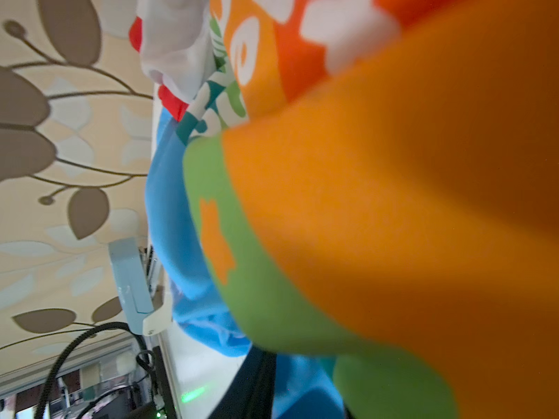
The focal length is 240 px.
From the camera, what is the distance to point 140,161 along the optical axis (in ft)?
1.567

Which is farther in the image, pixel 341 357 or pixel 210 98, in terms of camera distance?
pixel 210 98

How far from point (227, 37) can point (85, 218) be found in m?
0.526

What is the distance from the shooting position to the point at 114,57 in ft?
1.210

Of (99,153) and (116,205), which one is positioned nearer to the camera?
(99,153)

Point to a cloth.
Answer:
[437,217]

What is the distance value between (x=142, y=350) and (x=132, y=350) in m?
0.363

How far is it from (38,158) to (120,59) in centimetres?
19.2

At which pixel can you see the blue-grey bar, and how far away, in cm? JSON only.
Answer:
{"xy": [130, 283], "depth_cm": 30.4}

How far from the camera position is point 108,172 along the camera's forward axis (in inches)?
18.24

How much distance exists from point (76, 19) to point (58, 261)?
41.7cm

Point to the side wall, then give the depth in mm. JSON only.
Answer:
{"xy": [38, 217], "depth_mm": 457}

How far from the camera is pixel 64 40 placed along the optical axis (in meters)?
0.338

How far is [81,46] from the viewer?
1.141 ft

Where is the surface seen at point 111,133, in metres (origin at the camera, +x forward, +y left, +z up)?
(0.427, 0.278, 0.120)

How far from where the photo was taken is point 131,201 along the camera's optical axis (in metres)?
0.516

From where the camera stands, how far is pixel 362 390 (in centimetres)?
6.3

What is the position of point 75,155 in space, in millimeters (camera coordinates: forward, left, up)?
(424, 329, 84)

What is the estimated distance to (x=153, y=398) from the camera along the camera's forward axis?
0.428 metres

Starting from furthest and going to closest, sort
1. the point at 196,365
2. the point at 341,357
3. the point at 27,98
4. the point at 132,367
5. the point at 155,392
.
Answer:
the point at 132,367, the point at 155,392, the point at 27,98, the point at 196,365, the point at 341,357
